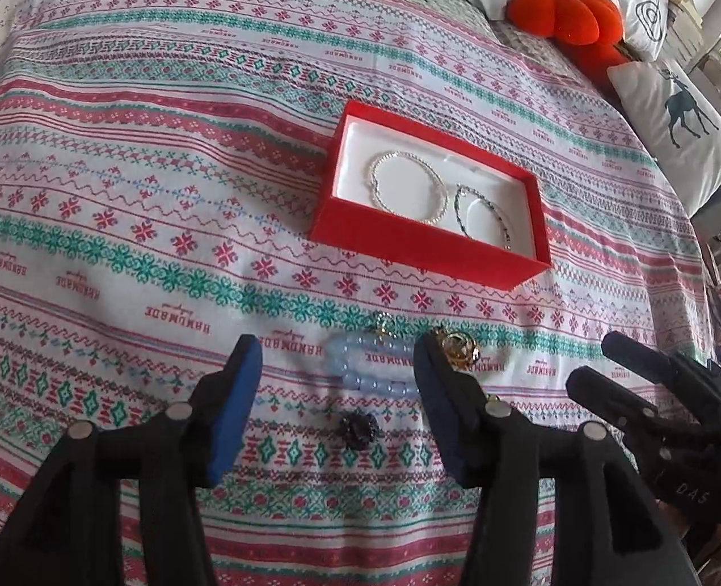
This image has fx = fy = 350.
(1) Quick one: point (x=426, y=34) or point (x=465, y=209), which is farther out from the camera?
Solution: point (x=426, y=34)
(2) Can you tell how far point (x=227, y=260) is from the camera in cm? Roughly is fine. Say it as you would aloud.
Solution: twenty centimetres
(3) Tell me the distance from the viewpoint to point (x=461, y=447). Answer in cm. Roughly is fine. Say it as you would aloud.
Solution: eight centimetres
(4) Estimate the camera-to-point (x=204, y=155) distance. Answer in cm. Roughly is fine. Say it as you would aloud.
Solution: twenty-one centimetres
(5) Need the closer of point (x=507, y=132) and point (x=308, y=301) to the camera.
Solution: point (x=308, y=301)
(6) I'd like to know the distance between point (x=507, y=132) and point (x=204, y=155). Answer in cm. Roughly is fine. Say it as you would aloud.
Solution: thirty-four centimetres
